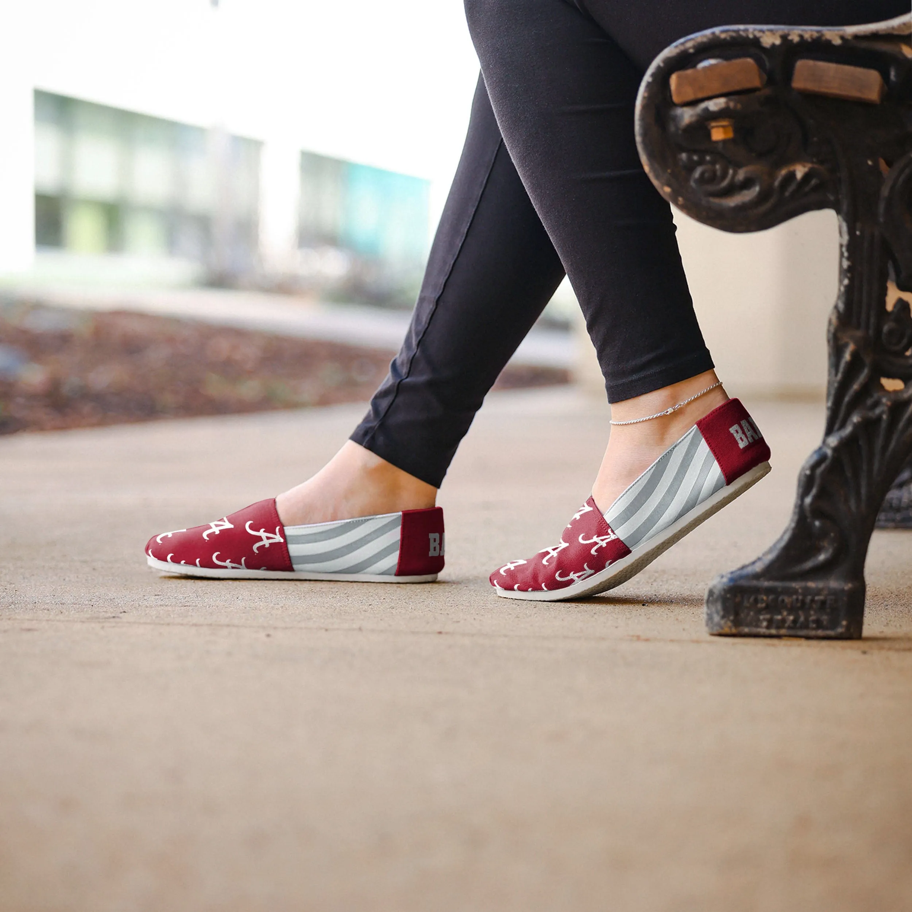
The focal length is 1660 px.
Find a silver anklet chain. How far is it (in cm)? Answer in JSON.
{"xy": [671, 409], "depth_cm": 129.0}
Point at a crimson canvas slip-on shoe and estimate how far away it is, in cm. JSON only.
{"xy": [305, 548], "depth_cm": 143.7}
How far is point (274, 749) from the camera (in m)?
0.981
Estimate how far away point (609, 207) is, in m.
1.267
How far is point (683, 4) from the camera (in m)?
1.207
